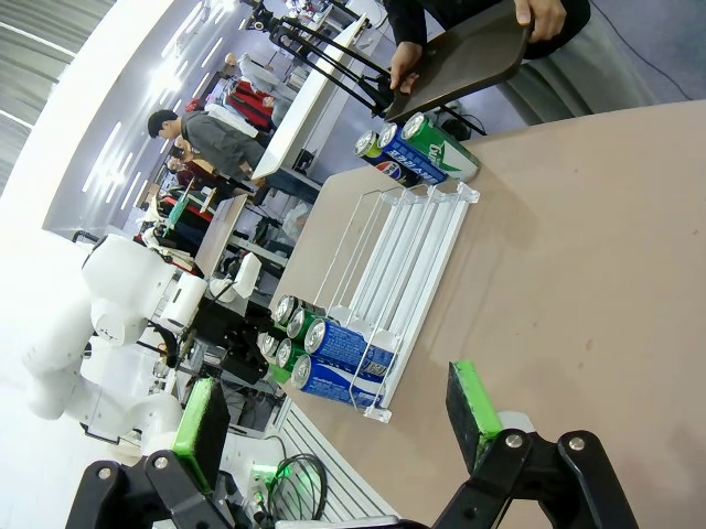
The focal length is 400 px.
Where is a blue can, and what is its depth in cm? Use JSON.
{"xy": [391, 142], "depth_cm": 63.8}
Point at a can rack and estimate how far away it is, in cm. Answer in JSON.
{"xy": [420, 217], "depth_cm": 69.5}
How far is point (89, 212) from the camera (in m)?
3.871
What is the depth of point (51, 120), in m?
2.996
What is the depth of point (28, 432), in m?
2.026
